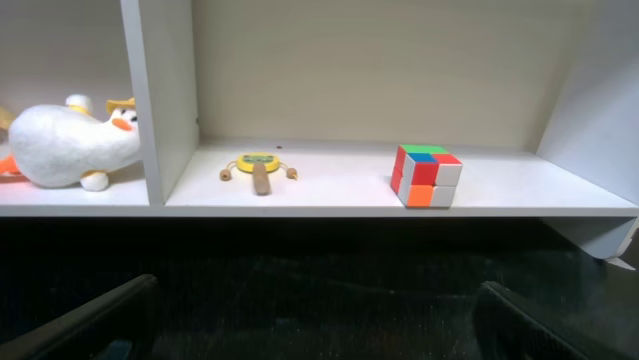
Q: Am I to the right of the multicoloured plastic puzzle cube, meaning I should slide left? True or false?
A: false
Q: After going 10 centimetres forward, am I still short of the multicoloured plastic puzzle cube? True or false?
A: true
